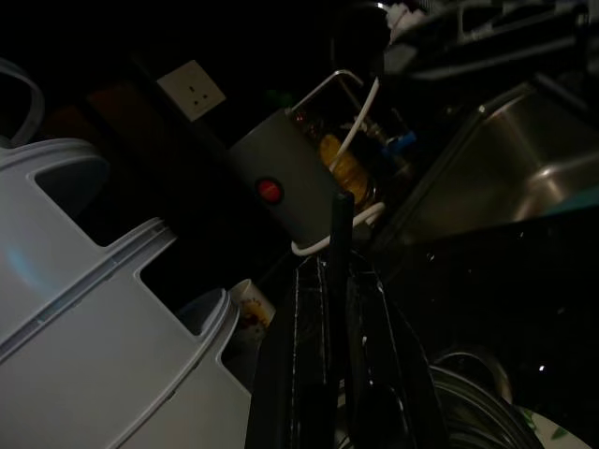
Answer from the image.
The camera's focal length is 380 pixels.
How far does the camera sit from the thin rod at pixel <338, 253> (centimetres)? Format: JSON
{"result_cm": 8.6}
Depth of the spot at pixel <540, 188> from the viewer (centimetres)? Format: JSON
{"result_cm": 76.1}
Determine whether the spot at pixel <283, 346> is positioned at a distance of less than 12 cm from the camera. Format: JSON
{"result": true}
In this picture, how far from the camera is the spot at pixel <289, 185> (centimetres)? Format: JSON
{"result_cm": 55.4}
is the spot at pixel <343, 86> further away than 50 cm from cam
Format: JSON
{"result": true}
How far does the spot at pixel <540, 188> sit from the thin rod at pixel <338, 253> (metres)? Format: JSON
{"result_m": 0.828}
